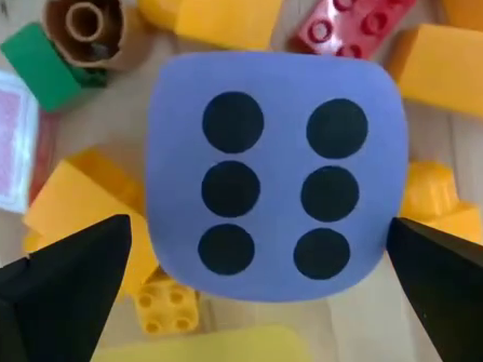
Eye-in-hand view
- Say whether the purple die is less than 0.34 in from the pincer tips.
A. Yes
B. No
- B
